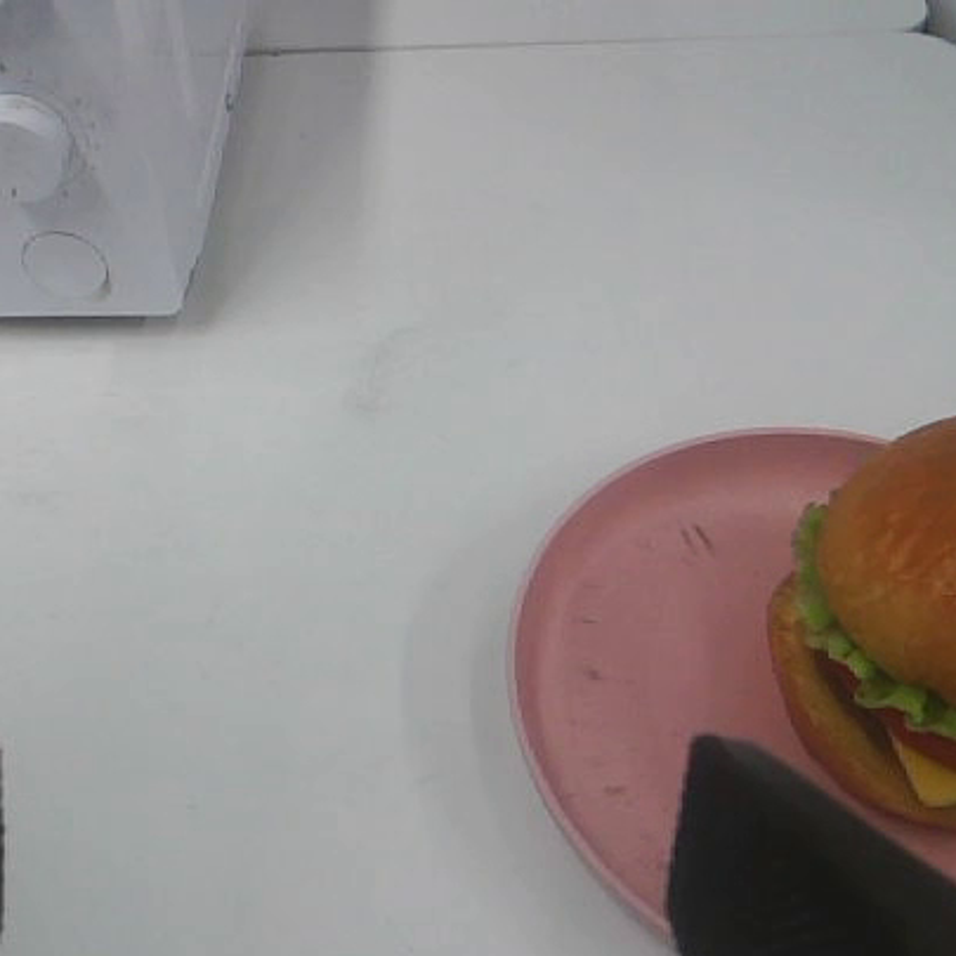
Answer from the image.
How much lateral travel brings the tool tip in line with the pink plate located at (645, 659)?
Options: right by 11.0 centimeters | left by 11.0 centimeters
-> right by 11.0 centimeters
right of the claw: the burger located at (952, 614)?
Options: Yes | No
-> Yes
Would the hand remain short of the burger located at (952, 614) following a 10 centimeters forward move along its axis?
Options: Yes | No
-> Yes
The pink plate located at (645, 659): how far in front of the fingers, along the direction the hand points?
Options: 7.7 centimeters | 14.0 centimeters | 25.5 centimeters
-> 25.5 centimeters
